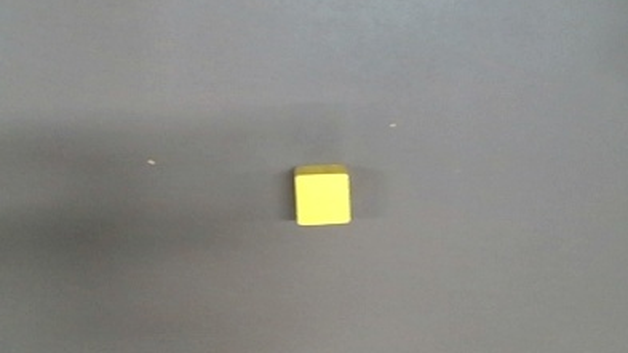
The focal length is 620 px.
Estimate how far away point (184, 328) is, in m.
0.666
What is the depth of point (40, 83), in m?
0.618
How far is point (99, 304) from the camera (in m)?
0.663
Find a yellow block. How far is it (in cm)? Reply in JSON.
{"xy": [321, 184], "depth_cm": 58.7}
